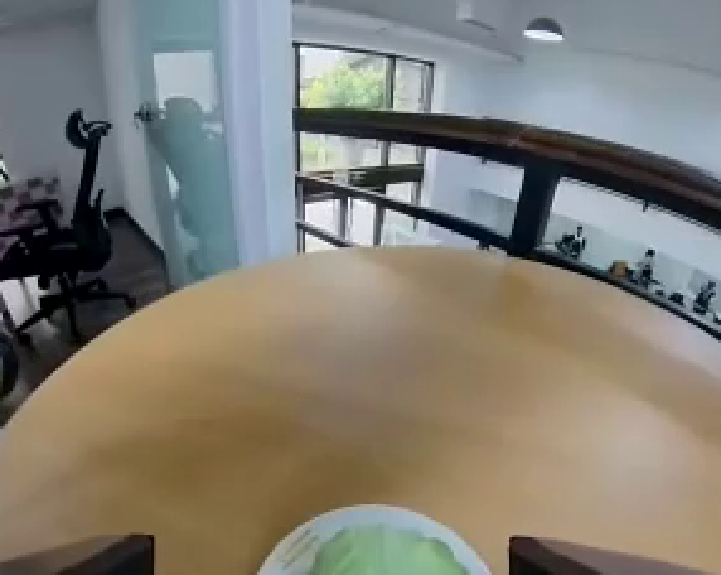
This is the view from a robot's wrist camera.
The camera sees the surface at (x=492, y=104) at a depth of 6.5 m.
The vector from the surface at (x=404, y=261) to the surface at (x=563, y=112) has a length of 6.5 m.
From the viewpoint of this photo, the surface at (x=563, y=112) is 5.6 m away.
From the viewpoint of this photo, the surface at (x=182, y=180) is 1.4 m away.
The surface at (x=659, y=233) sits 4.6 m from the camera.
The estimated depth of the surface at (x=192, y=175) from the camera is 1.3 m.
The surface at (x=404, y=261) lies at roughly 0.7 m from the camera.
